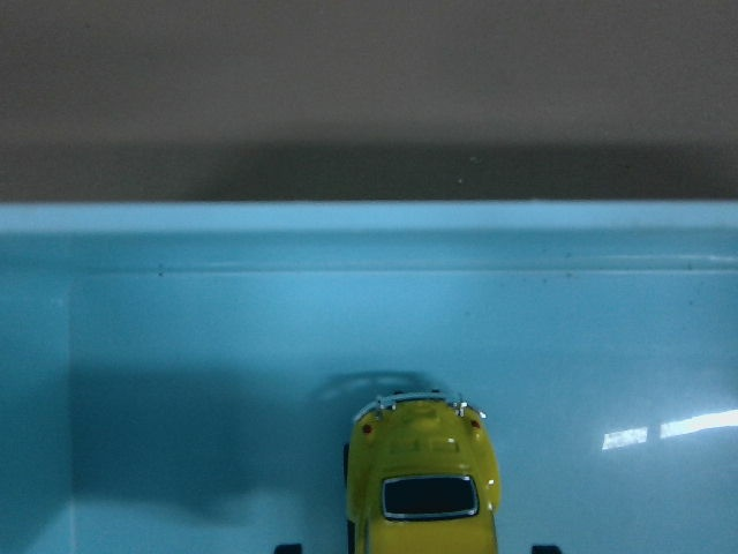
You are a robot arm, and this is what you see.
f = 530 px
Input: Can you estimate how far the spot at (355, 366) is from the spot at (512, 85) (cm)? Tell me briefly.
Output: Straight line: 10.8 cm.
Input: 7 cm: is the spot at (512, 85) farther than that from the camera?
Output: yes
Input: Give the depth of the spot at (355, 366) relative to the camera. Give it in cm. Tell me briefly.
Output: Looks like 17.7 cm.
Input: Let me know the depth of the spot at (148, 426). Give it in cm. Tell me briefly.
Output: Approximately 17.6 cm.
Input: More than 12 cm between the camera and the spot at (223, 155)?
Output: yes
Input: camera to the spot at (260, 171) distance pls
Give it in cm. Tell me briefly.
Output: 17.8 cm from the camera.
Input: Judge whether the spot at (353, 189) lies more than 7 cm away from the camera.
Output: yes
